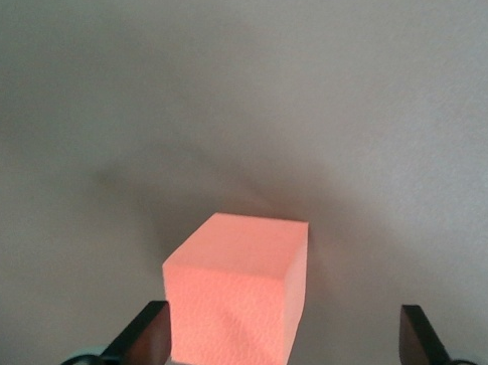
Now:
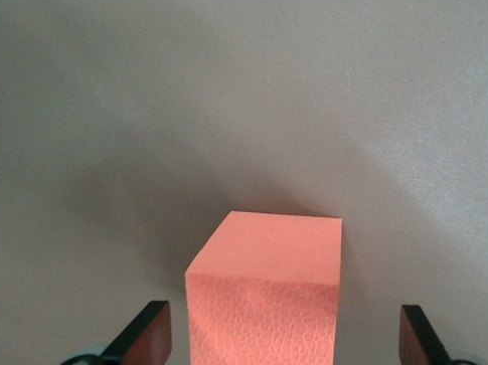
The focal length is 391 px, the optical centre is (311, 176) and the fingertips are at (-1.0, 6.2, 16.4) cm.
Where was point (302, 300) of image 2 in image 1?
[255, 290]
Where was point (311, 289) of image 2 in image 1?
[262, 281]
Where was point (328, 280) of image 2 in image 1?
[278, 274]
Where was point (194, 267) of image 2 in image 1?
[171, 260]
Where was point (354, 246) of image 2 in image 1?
[319, 247]
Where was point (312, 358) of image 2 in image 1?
[265, 339]
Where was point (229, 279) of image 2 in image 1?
[198, 270]
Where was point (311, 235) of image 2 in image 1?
[275, 237]
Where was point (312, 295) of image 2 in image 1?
[263, 286]
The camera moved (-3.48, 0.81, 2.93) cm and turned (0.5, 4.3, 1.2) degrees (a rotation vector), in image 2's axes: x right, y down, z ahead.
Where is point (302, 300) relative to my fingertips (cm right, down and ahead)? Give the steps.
In image 1: (255, 290)
Lens distortion: small
With the camera's turn undone = (255, 290) rotated by (-0.5, -4.3, -1.2) degrees = (227, 297)
Parallax in x = 227 - 302 = -75 px
Pixels from centre = 227 - 311 = -84 px
Depth = (focal length * move right - pixels from centre * move ahead) / parallax = (391 * (-3.48) - (-84) * 2.93) / (-75) = (-1360.68 - (-246.12)) / (-75) = -1114.56 / (-75) = 14.9 cm
Right of the camera = (x - centre x) * depth / focal length = (302 - 311) * 14.9 / 391 = -0.3 cm
Down from the camera = (y - centre y) * depth / focal length = (300 - 176) * 14.9 / 391 = 4.7 cm
From the fingertips = (right, down, depth) - fingertips = (-0.3, 4.7, 14.9) - (-1.0, 6.2, 16.4) = (0.7, -1.5, -1.5) cm
If I closed now, would that point be between the fingertips? maybe
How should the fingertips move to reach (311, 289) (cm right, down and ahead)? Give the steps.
In image 1: (262, 281)
Lens distortion: small
With the camera's turn undone = (262, 281) rotated by (-0.5, -4.3, -1.2) degrees = (234, 287)
Parallax in x = 234 - 311 = -77 px
Pixels from centre = 234 - 311 = -77 px
Depth = (focal length * move right - pixels from centre * move ahead) / parallax = (391 * (-3.48) - (-77) * 2.93) / (-77) = (-1360.68 - (-225.61)) / (-77) = -1135.07 / (-77) = 14.7 cm
Right of the camera = (x - centre x) * depth / focal length = (311 - 311) * 14.7 / 391 = 0.0 cm
Down from the camera = (y - centre y) * depth / focal length = (289 - 176) * 14.7 / 391 = 4.2 cm
From the fingertips = (right, down, depth) - fingertips = (0.0, 4.2, 14.7) - (-1.0, 6.2, 16.4) = (1.0, -2.0, -1.7) cm
If I closed now, would that point be between the fingertips? no
